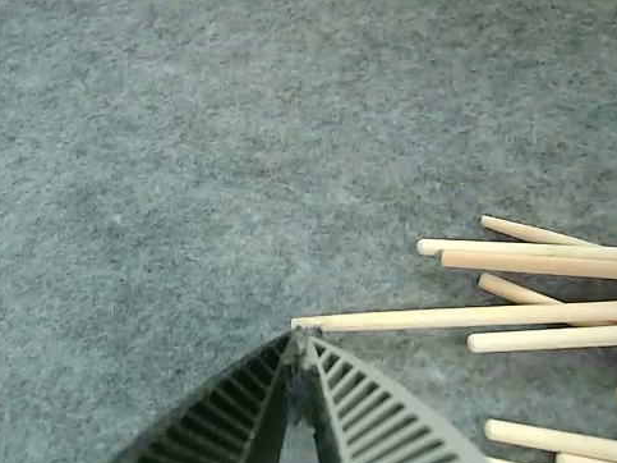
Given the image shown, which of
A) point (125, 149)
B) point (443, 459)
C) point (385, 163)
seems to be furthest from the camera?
point (125, 149)

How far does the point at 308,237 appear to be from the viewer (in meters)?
0.202

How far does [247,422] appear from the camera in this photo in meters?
0.101

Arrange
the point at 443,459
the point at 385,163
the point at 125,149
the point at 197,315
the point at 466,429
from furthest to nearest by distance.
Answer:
the point at 125,149
the point at 385,163
the point at 197,315
the point at 466,429
the point at 443,459

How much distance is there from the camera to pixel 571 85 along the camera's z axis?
220mm

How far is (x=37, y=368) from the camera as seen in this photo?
19.2cm

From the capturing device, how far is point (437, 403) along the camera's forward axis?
16.6cm

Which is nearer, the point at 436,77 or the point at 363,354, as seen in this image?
the point at 363,354

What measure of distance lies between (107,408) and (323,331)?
0.072m

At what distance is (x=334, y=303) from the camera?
0.616 feet

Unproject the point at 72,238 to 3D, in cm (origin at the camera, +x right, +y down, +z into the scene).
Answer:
(-8.8, 0.3, 21.8)

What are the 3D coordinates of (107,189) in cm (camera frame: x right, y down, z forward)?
(-7.8, -1.6, 22.7)

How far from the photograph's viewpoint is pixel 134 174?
0.752 feet

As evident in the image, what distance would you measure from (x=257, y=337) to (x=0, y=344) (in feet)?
0.294

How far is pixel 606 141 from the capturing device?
20.4 cm

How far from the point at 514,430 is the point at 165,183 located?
15.0 centimetres

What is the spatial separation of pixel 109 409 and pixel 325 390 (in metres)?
0.100

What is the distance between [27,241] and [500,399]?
0.578 ft

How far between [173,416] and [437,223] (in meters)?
0.124

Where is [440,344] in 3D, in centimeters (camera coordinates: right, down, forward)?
(4.0, 3.5, 17.5)

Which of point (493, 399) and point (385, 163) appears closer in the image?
point (493, 399)

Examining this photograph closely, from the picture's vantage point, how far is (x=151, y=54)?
26.4 cm

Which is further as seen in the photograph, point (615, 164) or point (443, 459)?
point (615, 164)
